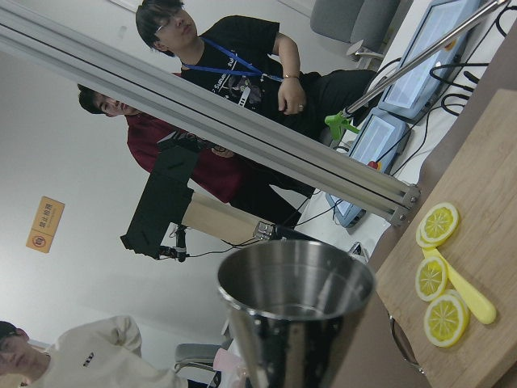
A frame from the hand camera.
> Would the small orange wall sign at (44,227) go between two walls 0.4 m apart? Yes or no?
Yes
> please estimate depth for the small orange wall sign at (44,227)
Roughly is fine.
2.5 m
